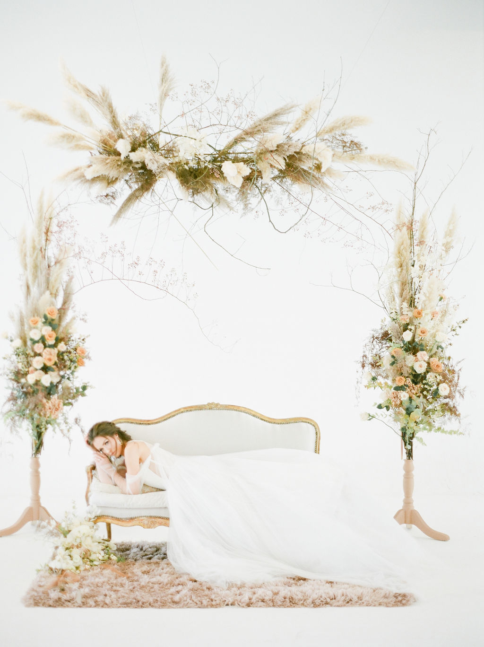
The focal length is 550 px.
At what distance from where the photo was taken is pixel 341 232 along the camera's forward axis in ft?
14.4

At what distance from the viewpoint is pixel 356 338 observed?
15.5 feet

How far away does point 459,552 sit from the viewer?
342cm

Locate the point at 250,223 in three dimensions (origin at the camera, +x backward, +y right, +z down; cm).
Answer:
(-458, 7, -83)

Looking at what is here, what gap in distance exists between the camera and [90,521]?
304 centimetres

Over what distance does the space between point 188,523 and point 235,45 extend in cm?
365

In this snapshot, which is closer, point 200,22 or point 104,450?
point 104,450

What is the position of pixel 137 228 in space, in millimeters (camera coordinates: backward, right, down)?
(-4391, -837, -762)

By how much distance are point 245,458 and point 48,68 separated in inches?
136

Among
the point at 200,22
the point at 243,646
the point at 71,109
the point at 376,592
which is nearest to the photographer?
the point at 243,646

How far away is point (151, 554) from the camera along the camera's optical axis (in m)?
3.27

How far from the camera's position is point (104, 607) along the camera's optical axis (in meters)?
2.57

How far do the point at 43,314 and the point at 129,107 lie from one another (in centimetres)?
190

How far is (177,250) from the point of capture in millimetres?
4523

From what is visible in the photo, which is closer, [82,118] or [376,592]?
[376,592]

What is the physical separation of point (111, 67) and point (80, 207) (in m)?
1.15

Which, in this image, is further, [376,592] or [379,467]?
[379,467]

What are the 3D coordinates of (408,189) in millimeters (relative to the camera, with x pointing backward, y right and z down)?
(-4602, 1396, -1123)

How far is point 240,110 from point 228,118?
159 mm

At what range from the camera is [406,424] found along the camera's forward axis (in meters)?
3.87

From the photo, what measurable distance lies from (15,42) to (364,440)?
4.37 meters

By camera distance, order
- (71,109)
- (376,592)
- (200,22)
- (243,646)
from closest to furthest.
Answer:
(243,646) < (376,592) < (71,109) < (200,22)

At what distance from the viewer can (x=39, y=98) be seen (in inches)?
176
